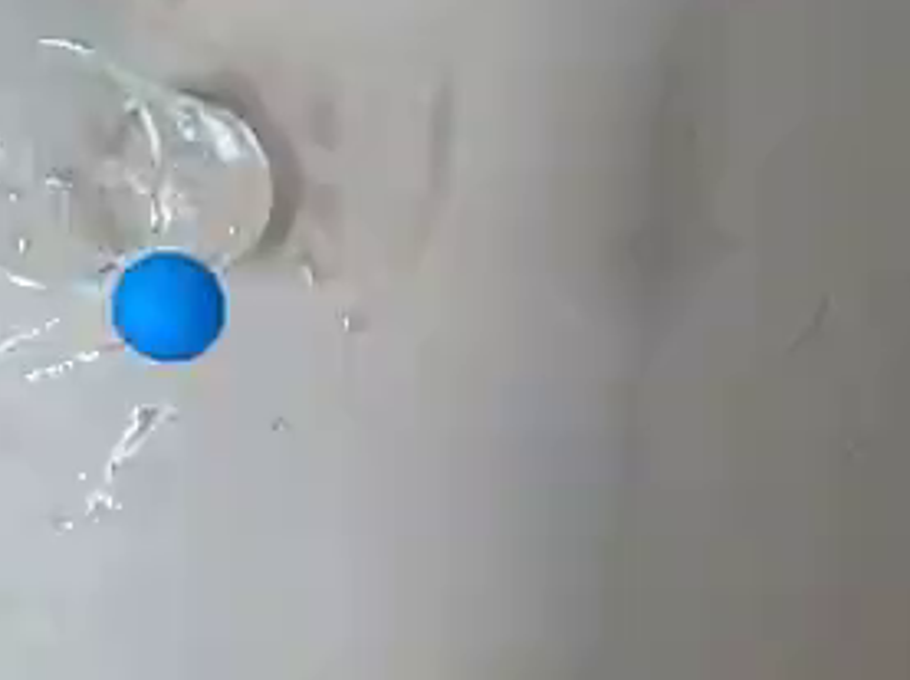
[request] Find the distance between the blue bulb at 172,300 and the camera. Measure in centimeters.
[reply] 40
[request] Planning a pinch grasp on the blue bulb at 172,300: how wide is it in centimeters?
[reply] 3
